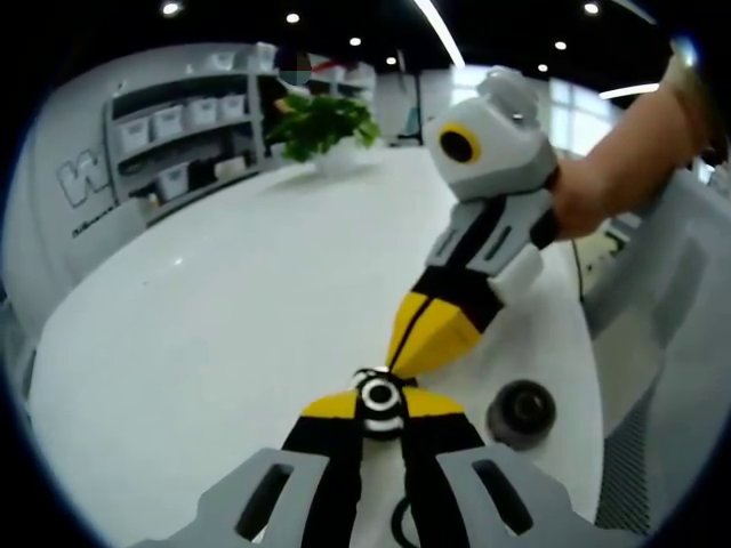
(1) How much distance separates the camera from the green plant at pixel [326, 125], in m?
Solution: 0.590 metres
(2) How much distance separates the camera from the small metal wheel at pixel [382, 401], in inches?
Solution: 4.7 inches
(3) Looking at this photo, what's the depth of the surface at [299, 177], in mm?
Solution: 809 millimetres
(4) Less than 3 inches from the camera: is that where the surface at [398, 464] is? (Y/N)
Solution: N
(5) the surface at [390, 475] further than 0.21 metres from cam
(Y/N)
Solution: N
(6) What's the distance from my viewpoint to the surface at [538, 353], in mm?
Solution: 150 millimetres
